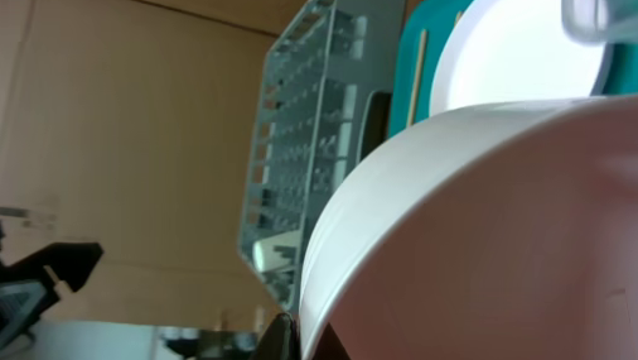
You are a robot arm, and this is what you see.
[INFO] estimated 3D distance, pixel [486, 210] to pixel [182, 164]: 99.0 cm
[INFO] pixel [520, 174] camera depth: 11.9 cm
[INFO] closer: pixel [223, 200] or pixel [544, 231]: pixel [544, 231]
[INFO] line length pixel [544, 231] to pixel [435, 276]: 3.8 cm
[INFO] pixel [520, 174] to pixel [203, 313] dist: 104.4 cm
[INFO] more distant: pixel [203, 313] or pixel [486, 210]: pixel [203, 313]
[INFO] measured depth of pixel [435, 276]: 12.8 cm
